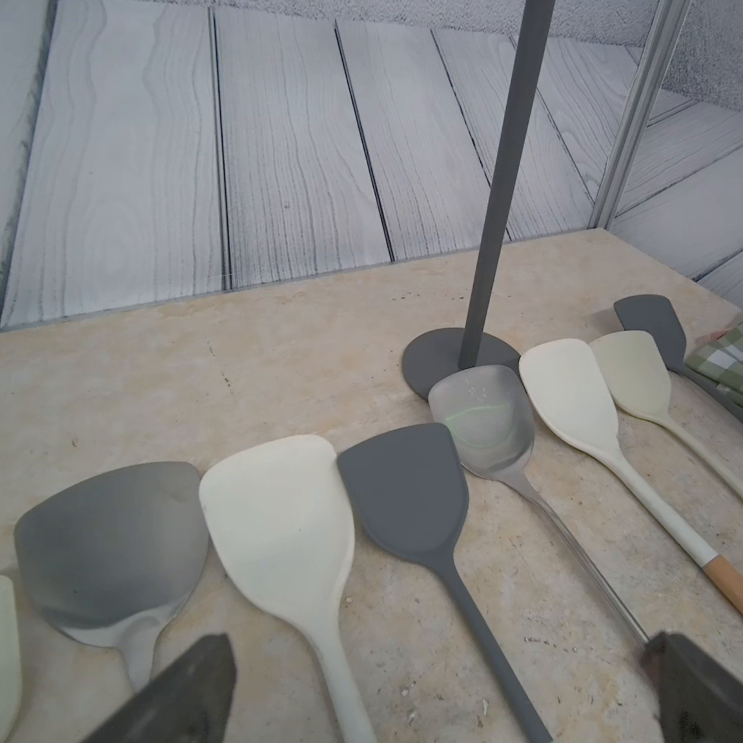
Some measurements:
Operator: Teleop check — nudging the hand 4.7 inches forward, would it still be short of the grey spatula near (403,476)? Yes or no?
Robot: yes
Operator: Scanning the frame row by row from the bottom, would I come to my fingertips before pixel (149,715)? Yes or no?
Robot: no
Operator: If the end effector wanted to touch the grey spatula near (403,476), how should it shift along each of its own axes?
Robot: left: 0.018 meters, down: 0.099 meters, forward: 0.194 meters
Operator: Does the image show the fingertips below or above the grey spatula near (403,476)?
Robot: below
